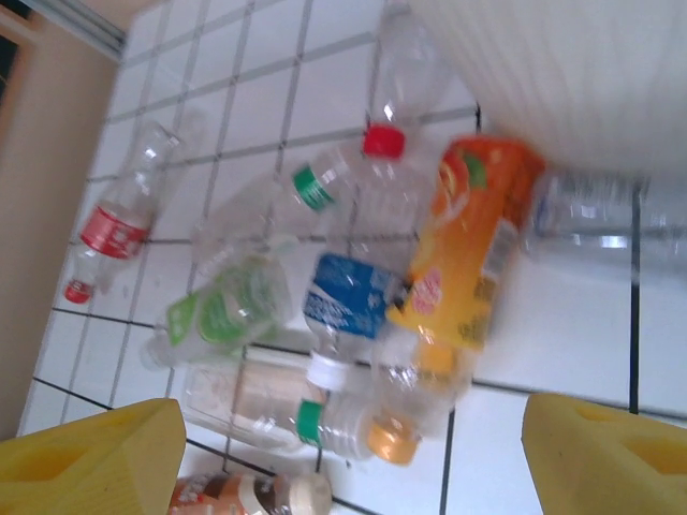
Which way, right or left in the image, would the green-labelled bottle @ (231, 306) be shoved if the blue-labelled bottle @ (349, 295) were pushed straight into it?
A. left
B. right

A.

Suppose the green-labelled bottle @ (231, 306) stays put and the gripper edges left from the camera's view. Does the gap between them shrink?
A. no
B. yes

B.

